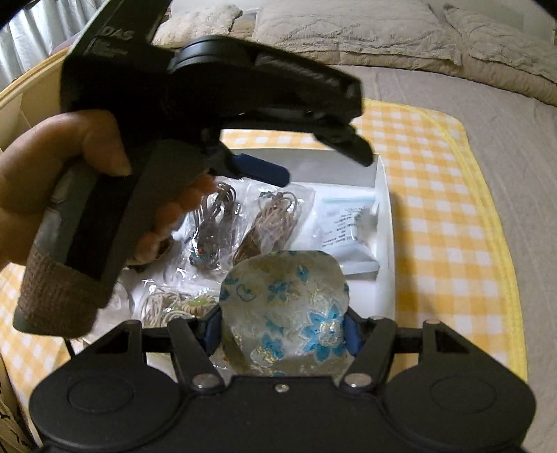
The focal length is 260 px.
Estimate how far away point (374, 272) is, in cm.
24.2
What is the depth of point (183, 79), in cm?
8.0
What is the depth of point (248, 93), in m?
0.094
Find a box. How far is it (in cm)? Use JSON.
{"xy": [386, 244], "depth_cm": 21.9}
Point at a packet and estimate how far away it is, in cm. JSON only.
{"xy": [348, 230], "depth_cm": 24.6}
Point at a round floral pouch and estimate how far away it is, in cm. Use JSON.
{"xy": [285, 314], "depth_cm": 11.3}
